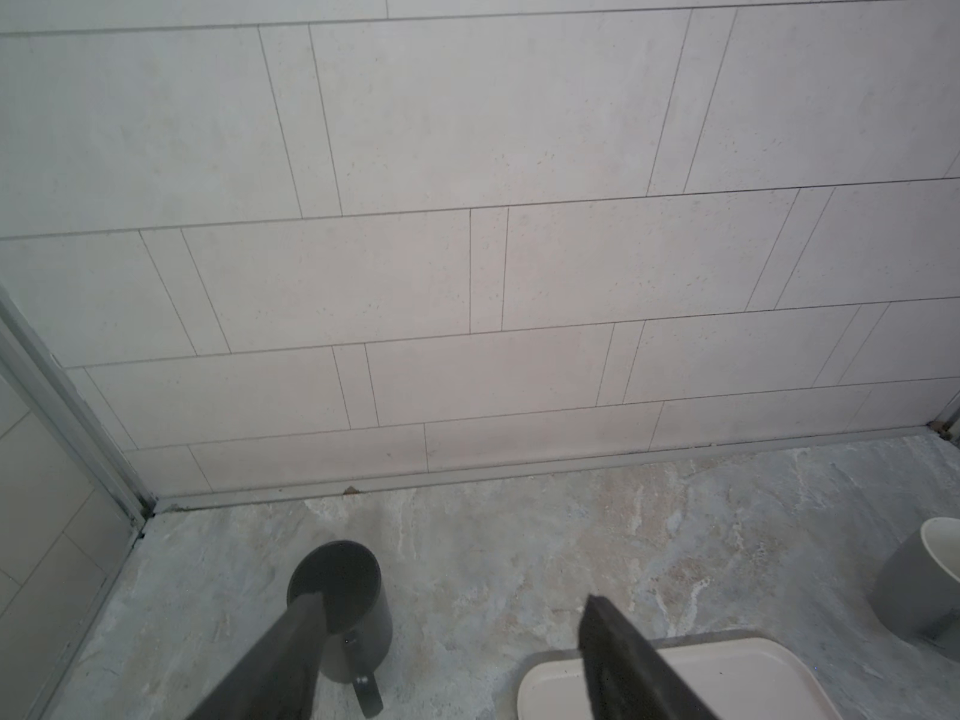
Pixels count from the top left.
Which direction, right or left, takes the gripper closer to the beige tray at pixel (747, 676)?

right

Is the tool center point of the end effector to the left of the black mug at pixel (339, 571)? Write 1 for yes and 0 for no.

0

